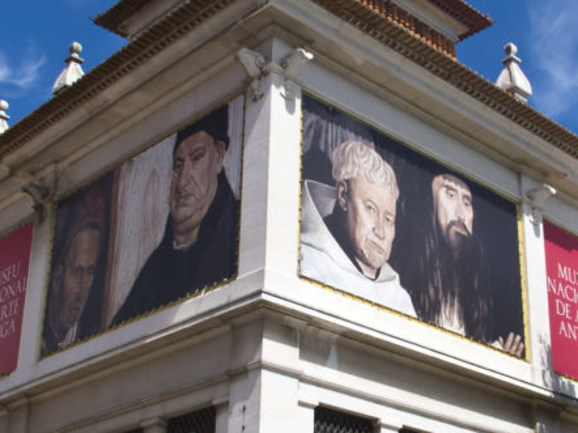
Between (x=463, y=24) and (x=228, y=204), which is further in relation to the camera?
(x=463, y=24)

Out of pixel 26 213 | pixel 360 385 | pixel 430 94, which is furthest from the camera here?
pixel 26 213

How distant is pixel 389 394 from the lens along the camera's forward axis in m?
17.9

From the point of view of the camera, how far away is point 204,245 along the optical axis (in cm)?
1855

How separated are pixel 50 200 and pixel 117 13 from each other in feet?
20.3

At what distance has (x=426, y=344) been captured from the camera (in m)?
18.7

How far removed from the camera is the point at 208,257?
1833 cm

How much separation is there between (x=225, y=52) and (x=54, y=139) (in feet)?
18.4

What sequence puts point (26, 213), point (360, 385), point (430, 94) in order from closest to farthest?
point (360, 385), point (430, 94), point (26, 213)

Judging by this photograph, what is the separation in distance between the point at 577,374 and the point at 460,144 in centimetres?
551

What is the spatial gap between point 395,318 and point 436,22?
11.2 m

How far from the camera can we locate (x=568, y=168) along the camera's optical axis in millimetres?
23699

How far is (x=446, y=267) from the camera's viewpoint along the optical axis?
65.9 feet

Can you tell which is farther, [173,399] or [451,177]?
[451,177]

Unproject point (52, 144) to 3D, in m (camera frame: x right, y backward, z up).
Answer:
(-5.17, -23.55, 1.56)

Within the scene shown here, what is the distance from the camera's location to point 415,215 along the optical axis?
1997cm

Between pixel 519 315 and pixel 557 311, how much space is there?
1616mm

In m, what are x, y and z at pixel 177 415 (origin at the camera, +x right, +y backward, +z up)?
(-1.90, -17.90, -3.39)

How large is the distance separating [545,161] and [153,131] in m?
8.55

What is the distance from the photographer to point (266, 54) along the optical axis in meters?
18.8

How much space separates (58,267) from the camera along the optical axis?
22.5 metres

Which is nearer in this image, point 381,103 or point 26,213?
point 381,103

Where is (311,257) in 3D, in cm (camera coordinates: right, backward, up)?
(39, -1768, -68)
